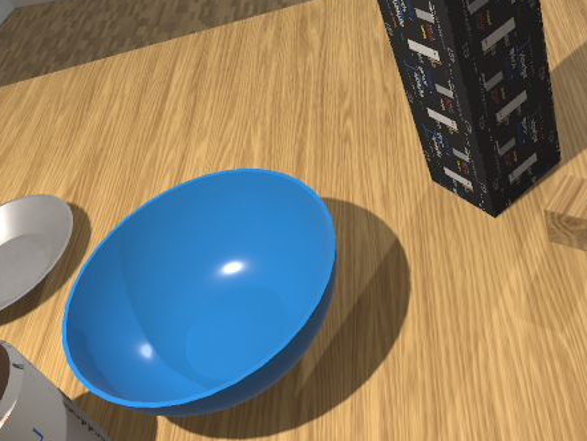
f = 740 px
How far is pixel column 165, row 296 from where the picture was taken in centimetres? Roughly is fine.
Answer: 55 cm
The block at column 577, row 213 — depth in centimetres? Roughly is fine.
Answer: 45 cm
How big is the depth gap between the bowl at column 203, row 294 and pixel column 334, row 251 in centimetres? Roughly is fine.
Answer: 11 cm
From where the camera sits, does pixel column 109, row 279 lie nearer than pixel column 73, row 367? Answer yes or no.
Answer: no
What is the depth value of the box at column 472, row 55 in centimetres? Roughly is fine.
Answer: 42 cm
pixel column 76, row 412 or pixel column 7, row 280 nearer to camera
Answer: pixel column 76, row 412
